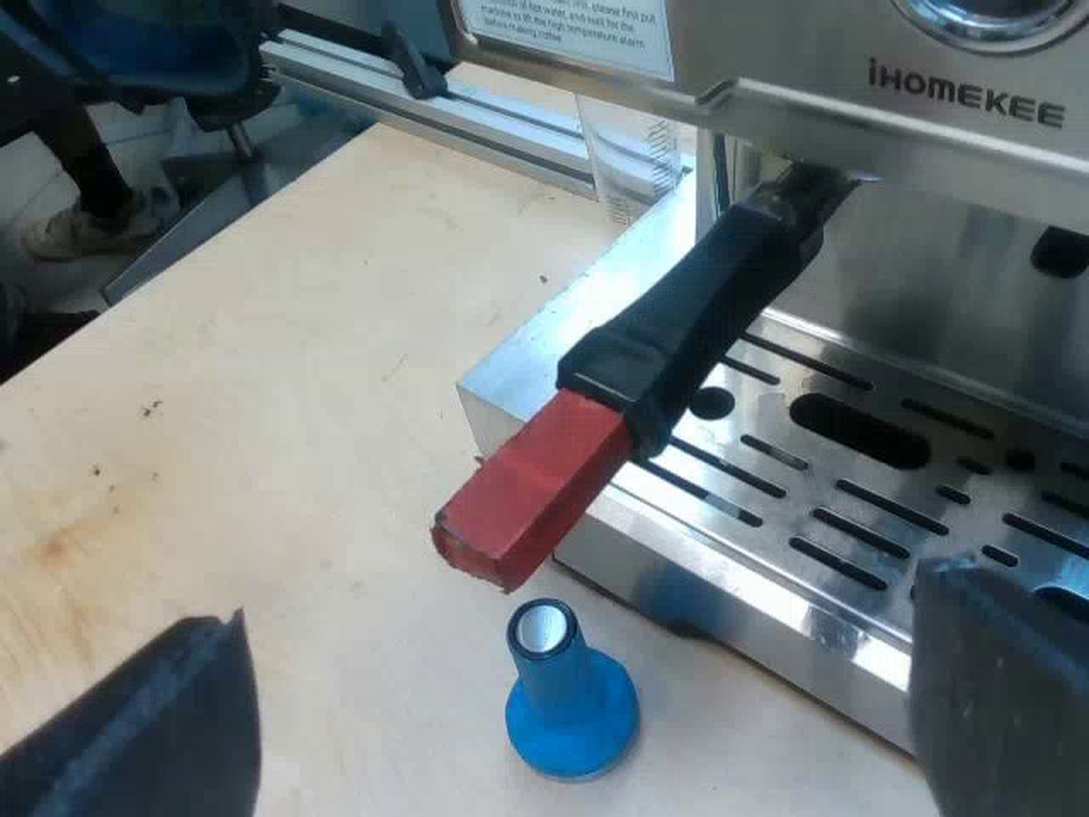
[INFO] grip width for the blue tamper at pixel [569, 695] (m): 0.05
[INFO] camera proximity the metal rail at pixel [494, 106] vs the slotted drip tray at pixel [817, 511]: slotted drip tray
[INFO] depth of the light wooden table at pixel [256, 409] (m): 0.55
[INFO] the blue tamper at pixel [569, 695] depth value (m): 0.36
